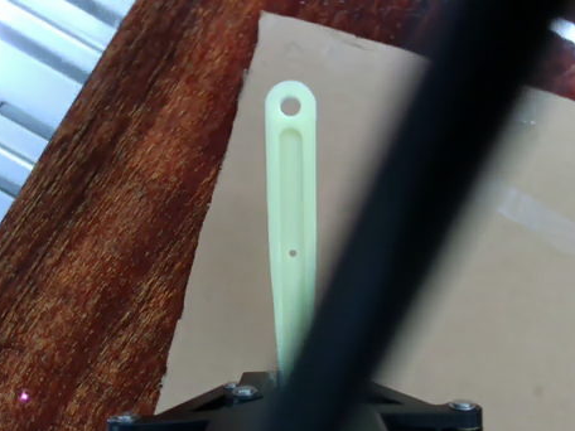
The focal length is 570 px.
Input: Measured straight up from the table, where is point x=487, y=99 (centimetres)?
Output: 0.0
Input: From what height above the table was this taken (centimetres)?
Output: 35.0
